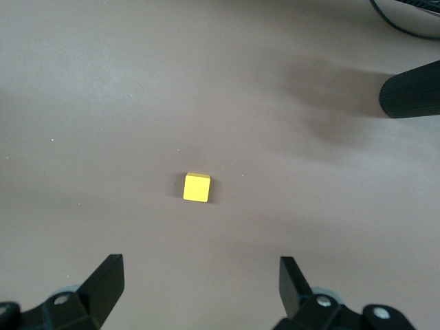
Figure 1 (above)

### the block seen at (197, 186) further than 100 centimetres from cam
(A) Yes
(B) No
B

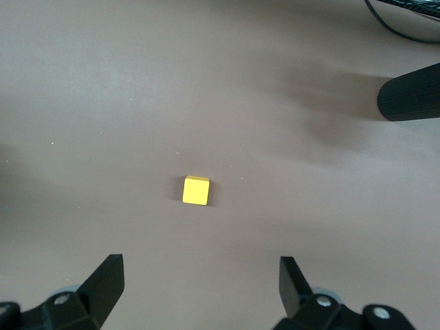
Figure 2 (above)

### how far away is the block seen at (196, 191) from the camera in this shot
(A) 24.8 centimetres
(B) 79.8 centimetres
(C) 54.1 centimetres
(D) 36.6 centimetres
C

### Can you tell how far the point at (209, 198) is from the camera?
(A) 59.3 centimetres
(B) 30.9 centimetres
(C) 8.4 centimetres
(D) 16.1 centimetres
A

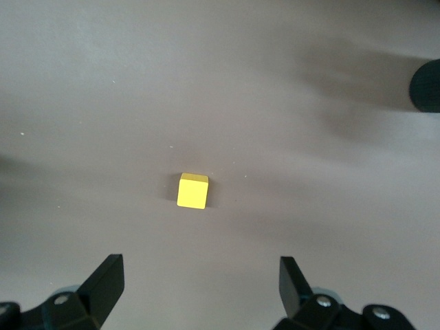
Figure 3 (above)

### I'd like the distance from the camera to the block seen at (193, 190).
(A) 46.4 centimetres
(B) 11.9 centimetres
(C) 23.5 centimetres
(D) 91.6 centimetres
A

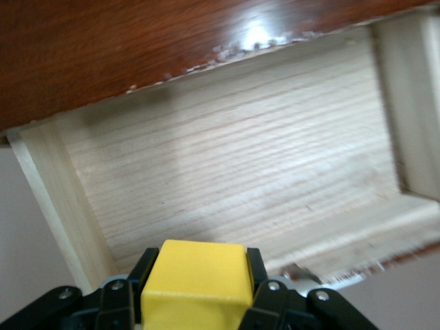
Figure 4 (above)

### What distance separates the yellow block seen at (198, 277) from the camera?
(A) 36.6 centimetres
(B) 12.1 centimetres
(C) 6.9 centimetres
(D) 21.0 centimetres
B

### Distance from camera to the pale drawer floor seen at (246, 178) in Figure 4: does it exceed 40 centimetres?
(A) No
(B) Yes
A

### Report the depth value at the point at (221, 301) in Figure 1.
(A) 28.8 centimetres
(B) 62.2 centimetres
B

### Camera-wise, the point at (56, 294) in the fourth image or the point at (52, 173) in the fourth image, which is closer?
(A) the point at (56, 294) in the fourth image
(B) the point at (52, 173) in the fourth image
A

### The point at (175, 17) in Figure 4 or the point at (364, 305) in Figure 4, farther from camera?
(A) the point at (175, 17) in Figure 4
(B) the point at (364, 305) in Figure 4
B

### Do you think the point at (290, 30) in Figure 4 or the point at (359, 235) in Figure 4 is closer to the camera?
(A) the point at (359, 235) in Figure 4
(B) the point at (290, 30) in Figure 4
B

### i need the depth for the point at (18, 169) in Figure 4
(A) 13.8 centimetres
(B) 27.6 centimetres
B

